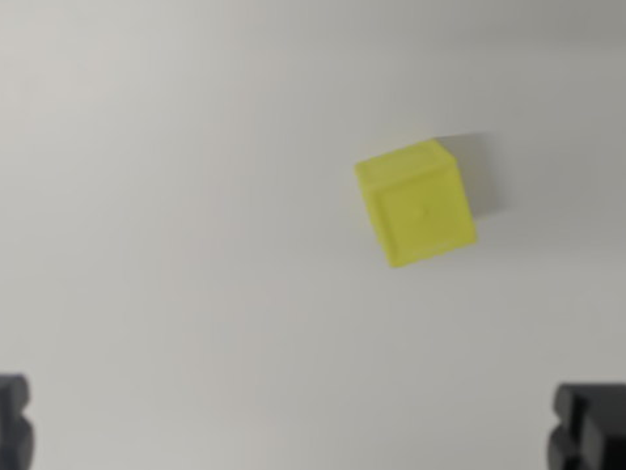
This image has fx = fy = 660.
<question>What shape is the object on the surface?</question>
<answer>It is shaped like a cube.</answer>
<question>Is point (507,427) at less than 0.38 meters from the camera? Answer yes or no.</question>
<answer>No.</answer>
<question>how far away is point (97,360) from the camera in this shot
Give it in metres.</question>
<answer>Around 0.471 meters.</answer>
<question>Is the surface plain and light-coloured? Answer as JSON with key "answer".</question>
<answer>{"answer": "yes"}</answer>
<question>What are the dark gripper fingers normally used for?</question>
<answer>They are normally used for grasping and holding objects.</answer>
